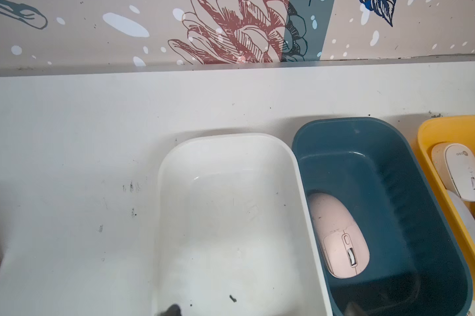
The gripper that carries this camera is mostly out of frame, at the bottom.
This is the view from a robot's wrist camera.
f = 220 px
- end effector to the white bin @ [227, 217] axial (centimetres): 19
- hand lateral shift for the white bin @ [227, 217] (centimetres; use signs: + is right): -5
